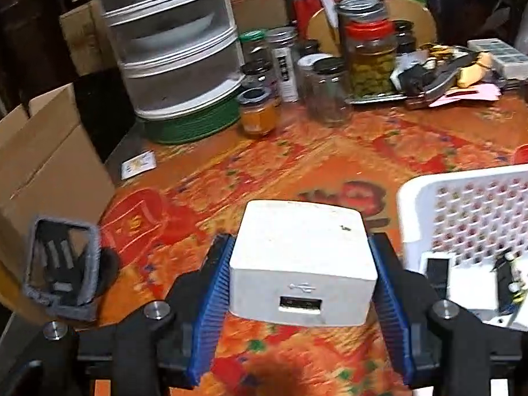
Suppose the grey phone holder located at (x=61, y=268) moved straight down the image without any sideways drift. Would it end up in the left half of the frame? yes
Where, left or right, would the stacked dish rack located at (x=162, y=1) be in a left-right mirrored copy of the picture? right
